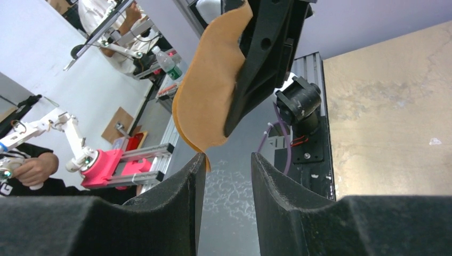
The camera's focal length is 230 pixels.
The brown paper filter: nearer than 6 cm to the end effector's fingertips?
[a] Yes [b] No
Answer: [a]
